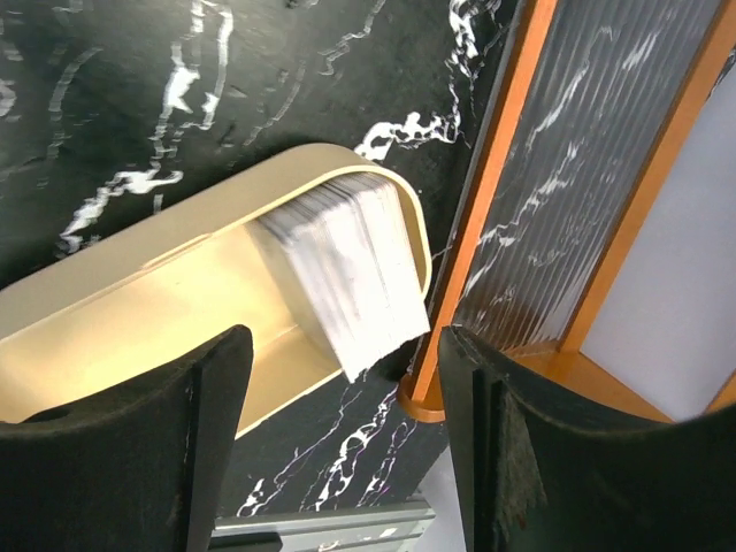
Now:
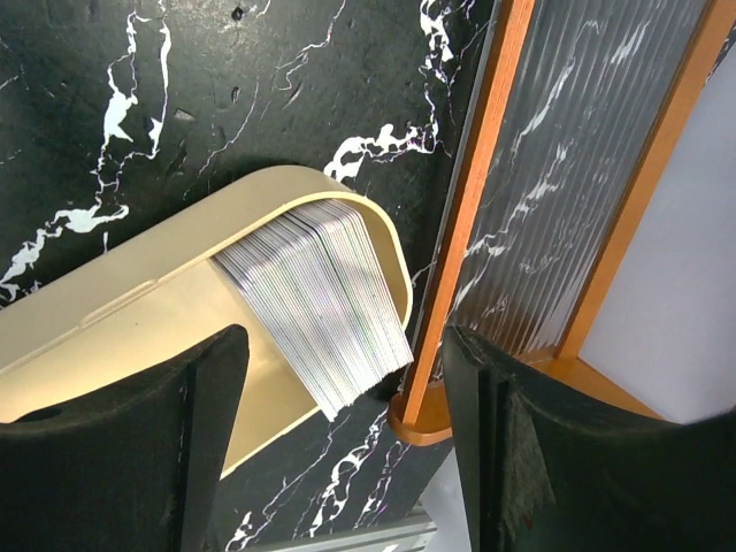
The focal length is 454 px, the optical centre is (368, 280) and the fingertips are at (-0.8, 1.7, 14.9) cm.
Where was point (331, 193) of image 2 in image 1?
[366, 167]
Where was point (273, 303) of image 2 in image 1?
[311, 262]
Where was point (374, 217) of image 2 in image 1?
[403, 193]
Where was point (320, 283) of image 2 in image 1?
[354, 247]
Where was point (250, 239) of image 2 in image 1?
[292, 204]
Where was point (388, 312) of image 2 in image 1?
[410, 280]
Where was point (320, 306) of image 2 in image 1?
[352, 268]
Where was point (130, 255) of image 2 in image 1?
[181, 215]
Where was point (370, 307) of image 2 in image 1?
[396, 274]
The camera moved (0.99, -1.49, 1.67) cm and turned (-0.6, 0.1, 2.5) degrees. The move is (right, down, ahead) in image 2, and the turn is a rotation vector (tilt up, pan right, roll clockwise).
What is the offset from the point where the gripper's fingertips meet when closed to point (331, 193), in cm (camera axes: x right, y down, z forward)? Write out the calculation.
Match in image 1: (366, 167)
Lens distortion: small
Corrected for the turn = (366, 167) rotated by (0.6, -0.1, -2.5) degrees = (360, 162)
Shift in y = 162 - 193 = -31 px
Pixels from centre = 162 - 280 = -118 px
Depth = (focal length × move down - pixels from centre × move ahead) / shift = (454 × (-1.49) - (-118) × 1.67) / (-31) = (-676.46 - (-197.06)) / (-31) = -479.4 / (-31) = 15.5 cm
Right of the camera = (x - centre x) × depth / focal length = (331 - 368) × 15.5 / 454 = -1.3 cm
Down from the camera = (y - centre y) × depth / focal length = (193 - 280) × 15.5 / 454 = -3.0 cm
Offset = (right, down, depth) - fingertips = (-1.3, -3.0, 15.5) - (-0.8, 1.7, 14.9) = (-0.5, -4.7, 0.6) cm
Is that point where the fingertips would close? no
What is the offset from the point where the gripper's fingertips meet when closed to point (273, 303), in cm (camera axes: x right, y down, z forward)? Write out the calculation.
Match in image 1: (311, 262)
Lens distortion: small
Corrected for the turn = (311, 262) rotated by (0.6, -0.1, -2.5) degrees = (309, 260)
Shift in y = 260 - 303 = -43 px
Pixels from centre = 260 - 280 = -20 px
Depth = (focal length × move down - pixels from centre × move ahead) / shift = (454 × (-1.49) - (-20) × 1.67) / (-43) = (-676.46 - (-33.4)) / (-43) = -643.06 / (-43) = 15.0 cm
Right of the camera = (x - centre x) × depth / focal length = (273 - 368) × 15.0 / 454 = -3.1 cm
Down from the camera = (y - centre y) × depth / focal length = (303 - 280) × 15.0 / 454 = 0.8 cm
Offset = (right, down, depth) - fingertips = (-3.1, 0.8, 15.0) - (-0.8, 1.7, 14.9) = (-2.3, -0.9, 0.1) cm
Is that point where the fingertips would close? maybe
